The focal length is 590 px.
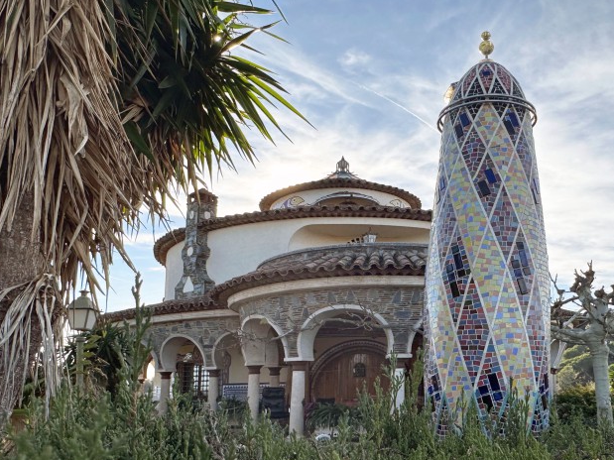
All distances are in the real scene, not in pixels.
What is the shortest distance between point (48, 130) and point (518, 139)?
157 inches

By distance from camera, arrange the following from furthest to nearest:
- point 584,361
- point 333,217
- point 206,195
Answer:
point 584,361 → point 206,195 → point 333,217

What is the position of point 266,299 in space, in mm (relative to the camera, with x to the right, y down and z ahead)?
(-819, 1423, 11988)

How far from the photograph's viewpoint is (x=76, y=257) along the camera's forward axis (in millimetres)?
4690

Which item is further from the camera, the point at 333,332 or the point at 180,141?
the point at 333,332

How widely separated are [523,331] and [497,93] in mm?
2299

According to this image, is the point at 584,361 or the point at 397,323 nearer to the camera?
the point at 397,323

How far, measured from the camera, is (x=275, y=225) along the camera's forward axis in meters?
17.5

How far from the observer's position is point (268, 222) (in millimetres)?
17557

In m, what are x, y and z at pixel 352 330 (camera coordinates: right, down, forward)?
(1.22, 2.68, 15.54)

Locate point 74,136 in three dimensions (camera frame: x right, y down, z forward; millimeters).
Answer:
(-1603, -646, 4184)

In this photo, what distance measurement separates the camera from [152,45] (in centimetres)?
527

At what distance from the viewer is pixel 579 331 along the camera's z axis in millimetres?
7696

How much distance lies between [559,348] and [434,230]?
8.41 m

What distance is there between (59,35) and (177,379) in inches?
107

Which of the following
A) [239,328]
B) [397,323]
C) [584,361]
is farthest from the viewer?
[584,361]

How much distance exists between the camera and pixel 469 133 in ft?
18.2

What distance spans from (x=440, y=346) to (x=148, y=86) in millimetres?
3576

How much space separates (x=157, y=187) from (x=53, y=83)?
1.68 meters

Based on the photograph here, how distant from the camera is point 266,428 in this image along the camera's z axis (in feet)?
9.54

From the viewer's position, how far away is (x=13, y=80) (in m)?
4.06

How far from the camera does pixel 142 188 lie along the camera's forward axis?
5.30 m

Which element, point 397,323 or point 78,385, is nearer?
point 78,385
